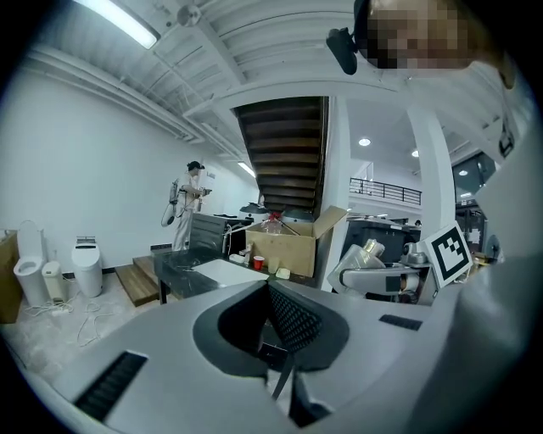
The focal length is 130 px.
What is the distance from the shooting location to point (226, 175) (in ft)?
12.393

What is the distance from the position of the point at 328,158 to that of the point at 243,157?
2348mm

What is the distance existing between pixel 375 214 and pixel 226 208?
620.4cm

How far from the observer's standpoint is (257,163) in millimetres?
2373

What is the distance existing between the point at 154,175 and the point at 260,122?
206.6 cm

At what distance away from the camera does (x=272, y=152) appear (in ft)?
7.220

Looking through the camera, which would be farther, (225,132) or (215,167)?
(215,167)

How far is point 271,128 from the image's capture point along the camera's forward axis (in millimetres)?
1753

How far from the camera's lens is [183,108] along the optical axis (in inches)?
60.41

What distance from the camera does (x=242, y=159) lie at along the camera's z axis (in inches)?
131.45

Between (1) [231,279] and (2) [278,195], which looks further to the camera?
(2) [278,195]

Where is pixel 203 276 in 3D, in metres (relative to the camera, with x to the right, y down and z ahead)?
(-0.374, 0.342, 0.632)

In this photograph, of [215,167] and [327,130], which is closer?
[327,130]

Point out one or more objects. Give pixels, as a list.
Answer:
- person (187, 203)

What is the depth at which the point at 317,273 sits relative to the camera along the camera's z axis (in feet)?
4.091

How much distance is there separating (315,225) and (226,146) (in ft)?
8.495

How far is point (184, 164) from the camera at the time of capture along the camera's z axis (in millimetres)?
2346

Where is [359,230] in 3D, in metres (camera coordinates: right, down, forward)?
(0.810, 0.136, 1.016)
